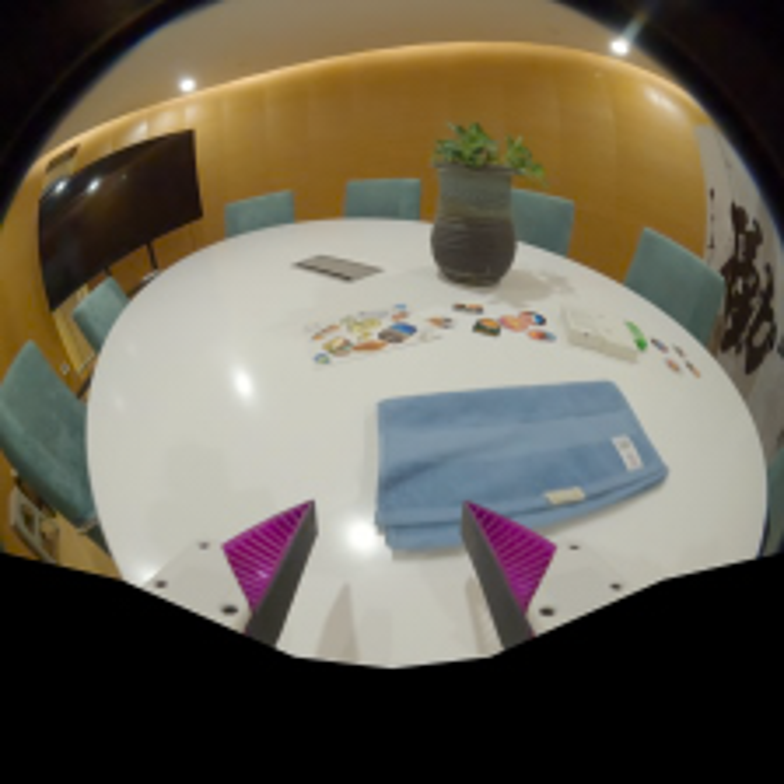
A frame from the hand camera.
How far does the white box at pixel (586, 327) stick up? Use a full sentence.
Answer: In this pose, the height of the white box at pixel (586, 327) is 3.0 cm.
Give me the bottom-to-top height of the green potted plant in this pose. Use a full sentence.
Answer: In this pose, the height of the green potted plant is 34.6 cm.
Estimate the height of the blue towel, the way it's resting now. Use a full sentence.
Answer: The blue towel stands 2.5 cm high.
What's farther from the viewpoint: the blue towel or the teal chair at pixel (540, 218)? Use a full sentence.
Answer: Looking at the blue towel and the teal chair at pixel (540, 218), the one further back is the teal chair.
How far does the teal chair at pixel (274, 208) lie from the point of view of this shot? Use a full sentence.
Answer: The depth of the teal chair at pixel (274, 208) is 164.1 cm.
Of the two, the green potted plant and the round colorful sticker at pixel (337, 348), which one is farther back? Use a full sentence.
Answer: From the camera's viewpoint, the farther of the green potted plant and the round colorful sticker at pixel (337, 348) is the green potted plant.
